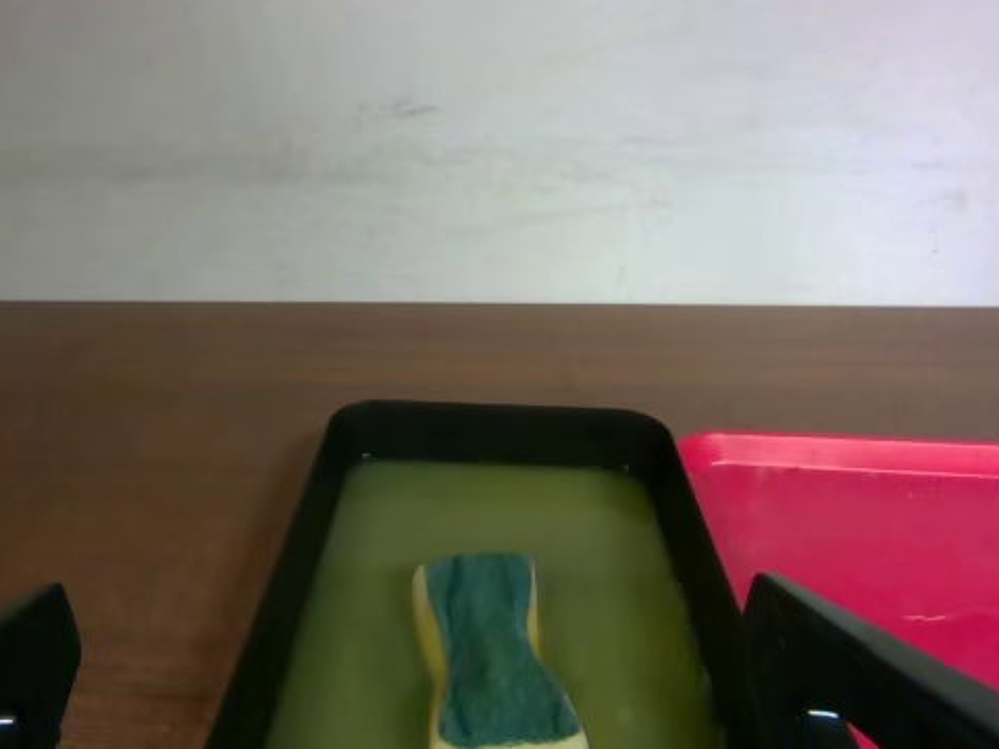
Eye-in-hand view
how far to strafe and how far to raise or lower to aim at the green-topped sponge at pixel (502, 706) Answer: The lateral and vertical move bringing the gripper in line with the green-topped sponge at pixel (502, 706) is 1.3 inches to the right and 5.4 inches down.
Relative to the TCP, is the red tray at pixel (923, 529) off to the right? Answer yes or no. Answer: Yes
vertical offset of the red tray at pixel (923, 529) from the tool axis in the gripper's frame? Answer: The up/down move of the end effector in its own frame that lines it up with the red tray at pixel (923, 529) is 6.0 inches down.
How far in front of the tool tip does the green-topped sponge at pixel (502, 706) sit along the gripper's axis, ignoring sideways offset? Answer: The gripper's remaining advance to be level with the green-topped sponge at pixel (502, 706) is 3.6 inches.
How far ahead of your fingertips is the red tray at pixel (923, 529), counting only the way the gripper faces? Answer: The remaining forward travel before the fingers are even with the red tray at pixel (923, 529) is 8.2 inches.
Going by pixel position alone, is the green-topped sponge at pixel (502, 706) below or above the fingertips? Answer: In the shot, the green-topped sponge at pixel (502, 706) is below the fingertips.
